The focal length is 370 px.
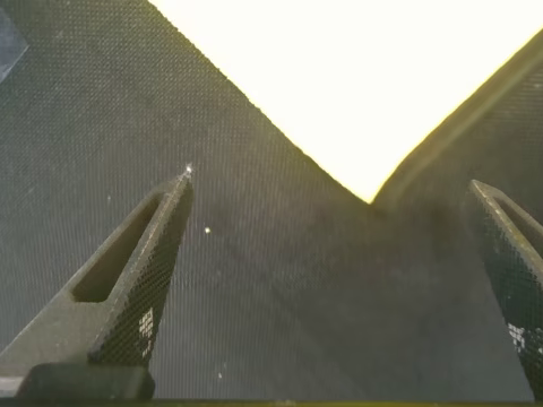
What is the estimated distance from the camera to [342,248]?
0.168 metres

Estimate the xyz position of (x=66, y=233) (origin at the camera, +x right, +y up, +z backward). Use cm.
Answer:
(-9.4, -1.4, -17.7)

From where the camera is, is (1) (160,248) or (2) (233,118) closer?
(1) (160,248)

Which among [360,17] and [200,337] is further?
[200,337]

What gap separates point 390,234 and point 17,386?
0.140 metres

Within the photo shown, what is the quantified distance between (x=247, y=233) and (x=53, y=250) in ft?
0.303

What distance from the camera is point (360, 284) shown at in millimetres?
172

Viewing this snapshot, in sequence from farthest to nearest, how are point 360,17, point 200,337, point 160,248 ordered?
point 200,337
point 360,17
point 160,248

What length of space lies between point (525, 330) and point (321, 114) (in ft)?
0.340

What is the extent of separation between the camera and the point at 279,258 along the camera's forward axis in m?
0.172

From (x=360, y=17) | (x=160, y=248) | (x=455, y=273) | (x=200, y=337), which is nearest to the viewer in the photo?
(x=160, y=248)

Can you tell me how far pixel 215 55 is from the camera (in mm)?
149

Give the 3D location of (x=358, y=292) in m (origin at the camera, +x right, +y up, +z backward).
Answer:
(0.042, -0.043, -0.174)

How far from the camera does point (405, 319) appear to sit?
176 mm

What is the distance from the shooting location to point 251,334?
18.5 cm

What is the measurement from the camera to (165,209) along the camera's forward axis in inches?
4.28

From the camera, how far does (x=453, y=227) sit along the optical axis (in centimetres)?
16.1

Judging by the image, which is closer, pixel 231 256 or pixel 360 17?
pixel 360 17

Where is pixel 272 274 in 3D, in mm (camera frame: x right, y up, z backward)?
(1, -33, -174)

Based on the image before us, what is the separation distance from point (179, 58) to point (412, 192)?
11.3 centimetres

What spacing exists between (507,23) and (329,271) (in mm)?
126

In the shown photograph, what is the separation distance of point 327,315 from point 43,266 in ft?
0.455

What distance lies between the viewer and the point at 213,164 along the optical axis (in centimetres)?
16.2
